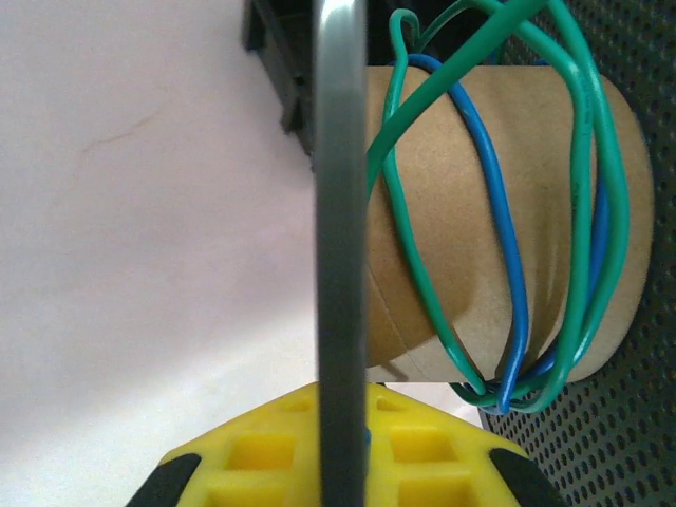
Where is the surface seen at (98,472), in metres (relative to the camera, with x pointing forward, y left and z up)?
(0.297, 0.173, -0.159)

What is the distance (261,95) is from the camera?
39.0 cm

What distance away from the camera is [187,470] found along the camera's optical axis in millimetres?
61

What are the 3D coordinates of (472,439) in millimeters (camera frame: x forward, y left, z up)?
(69, -22, -31)

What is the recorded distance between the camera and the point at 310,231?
1.232ft

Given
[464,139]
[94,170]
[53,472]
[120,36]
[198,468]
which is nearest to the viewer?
[198,468]

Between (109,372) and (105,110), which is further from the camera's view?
(105,110)

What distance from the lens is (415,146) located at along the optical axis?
10.3cm

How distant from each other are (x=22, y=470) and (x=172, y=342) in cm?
12.6

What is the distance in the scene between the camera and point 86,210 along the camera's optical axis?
1.084ft

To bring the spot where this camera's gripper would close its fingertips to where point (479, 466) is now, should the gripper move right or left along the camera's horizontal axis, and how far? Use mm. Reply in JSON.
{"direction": "right", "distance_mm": 19}

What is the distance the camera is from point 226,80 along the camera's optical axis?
0.384 metres

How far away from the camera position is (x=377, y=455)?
0.065m

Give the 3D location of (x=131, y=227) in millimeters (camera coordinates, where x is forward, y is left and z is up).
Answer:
(337, 169, 21)

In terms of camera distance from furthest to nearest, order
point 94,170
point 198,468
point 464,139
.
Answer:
point 94,170 > point 464,139 > point 198,468

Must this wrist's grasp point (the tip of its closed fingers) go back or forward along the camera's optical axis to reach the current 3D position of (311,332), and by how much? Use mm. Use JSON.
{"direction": "forward", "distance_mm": 264}

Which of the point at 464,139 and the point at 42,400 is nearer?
the point at 464,139

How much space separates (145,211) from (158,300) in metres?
0.075

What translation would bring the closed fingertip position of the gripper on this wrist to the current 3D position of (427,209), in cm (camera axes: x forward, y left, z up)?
(0.8, -2.0, 4.5)

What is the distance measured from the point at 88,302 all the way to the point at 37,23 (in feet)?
0.800

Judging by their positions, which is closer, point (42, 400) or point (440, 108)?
point (440, 108)

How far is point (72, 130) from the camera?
340 mm

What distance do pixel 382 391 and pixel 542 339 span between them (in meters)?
0.050

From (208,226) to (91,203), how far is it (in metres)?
0.093

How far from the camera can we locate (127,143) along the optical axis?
34.9 cm

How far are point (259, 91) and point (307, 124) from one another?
0.081 metres

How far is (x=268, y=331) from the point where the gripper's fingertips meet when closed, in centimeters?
26.4
